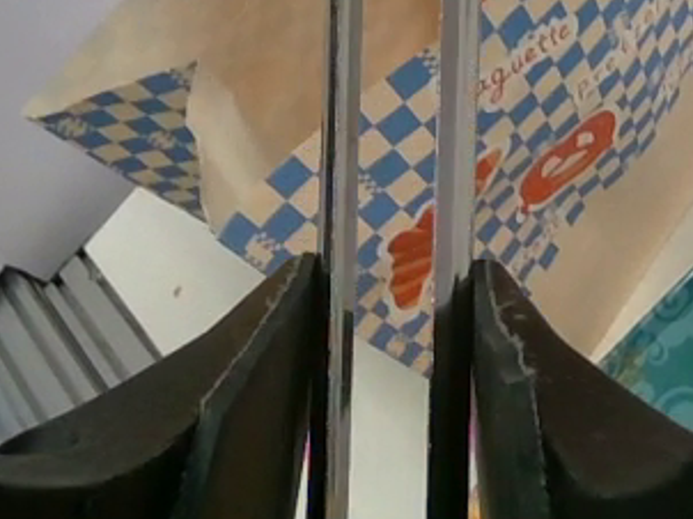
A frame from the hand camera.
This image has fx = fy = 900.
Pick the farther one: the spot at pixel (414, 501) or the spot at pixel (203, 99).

the spot at pixel (414, 501)

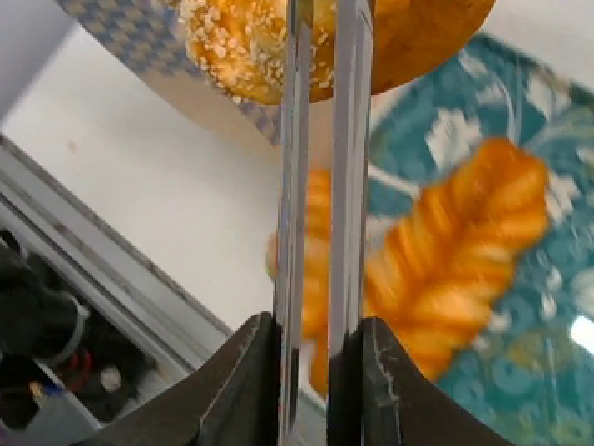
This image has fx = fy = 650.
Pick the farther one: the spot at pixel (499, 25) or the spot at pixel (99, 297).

the spot at pixel (99, 297)

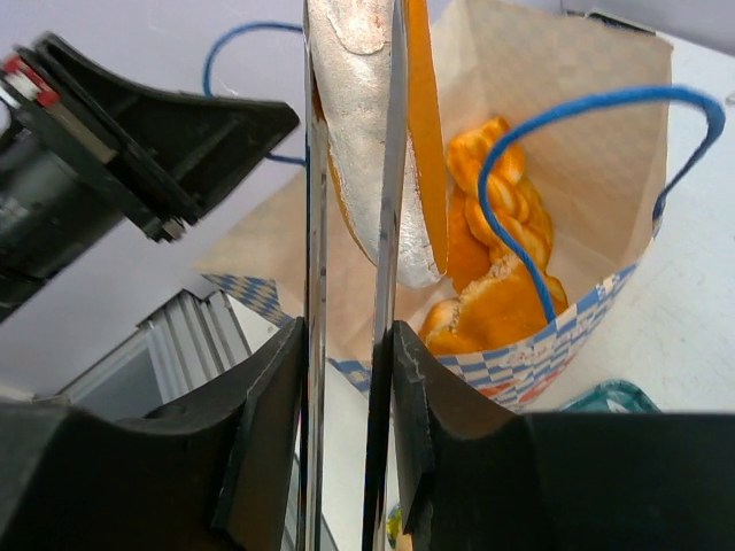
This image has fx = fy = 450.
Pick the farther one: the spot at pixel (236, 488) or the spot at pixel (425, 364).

the spot at pixel (425, 364)

